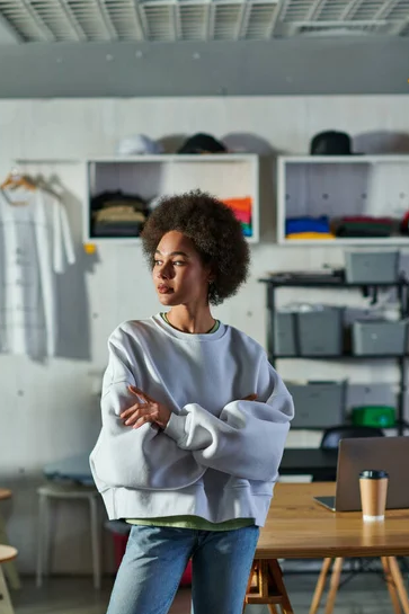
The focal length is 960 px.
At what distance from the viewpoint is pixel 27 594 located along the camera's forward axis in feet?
17.1

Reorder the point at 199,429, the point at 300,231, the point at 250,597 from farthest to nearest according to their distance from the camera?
1. the point at 300,231
2. the point at 250,597
3. the point at 199,429

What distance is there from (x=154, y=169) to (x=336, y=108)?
1142 millimetres

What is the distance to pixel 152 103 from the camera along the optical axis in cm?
572

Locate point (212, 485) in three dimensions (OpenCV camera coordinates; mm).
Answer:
(17, 376, 2031)

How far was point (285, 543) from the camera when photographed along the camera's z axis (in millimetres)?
2589

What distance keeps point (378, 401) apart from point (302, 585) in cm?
118

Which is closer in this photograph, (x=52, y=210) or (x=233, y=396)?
(x=233, y=396)

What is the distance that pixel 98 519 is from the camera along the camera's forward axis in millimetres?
5641

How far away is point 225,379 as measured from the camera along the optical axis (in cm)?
210

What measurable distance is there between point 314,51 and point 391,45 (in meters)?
0.47

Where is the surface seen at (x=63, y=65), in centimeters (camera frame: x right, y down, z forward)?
(-86, -147, 585)

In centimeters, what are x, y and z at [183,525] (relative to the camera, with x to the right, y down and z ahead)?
(-4, 45, 197)

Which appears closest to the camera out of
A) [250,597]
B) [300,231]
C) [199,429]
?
[199,429]

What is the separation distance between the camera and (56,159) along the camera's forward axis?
225 inches

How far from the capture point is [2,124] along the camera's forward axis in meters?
5.74

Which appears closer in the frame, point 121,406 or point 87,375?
point 121,406

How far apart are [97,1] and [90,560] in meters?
3.20

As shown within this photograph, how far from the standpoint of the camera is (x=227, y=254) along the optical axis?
7.27 feet

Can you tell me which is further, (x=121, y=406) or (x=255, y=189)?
(x=255, y=189)

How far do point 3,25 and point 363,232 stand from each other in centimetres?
242

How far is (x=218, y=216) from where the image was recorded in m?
2.22

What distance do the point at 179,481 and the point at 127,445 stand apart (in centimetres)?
13
